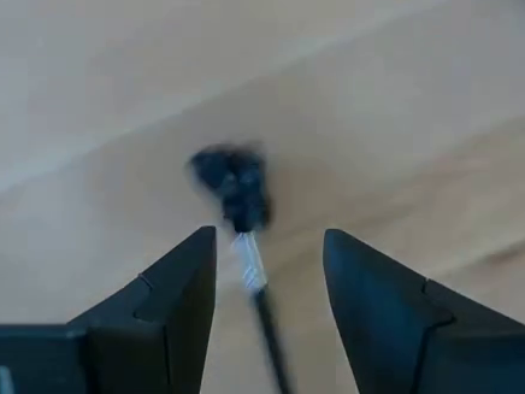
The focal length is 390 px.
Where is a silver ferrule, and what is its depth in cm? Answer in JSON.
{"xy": [254, 275], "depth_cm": 12.9}
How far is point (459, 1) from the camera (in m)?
0.111
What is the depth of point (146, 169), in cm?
11.9
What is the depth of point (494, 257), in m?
0.132
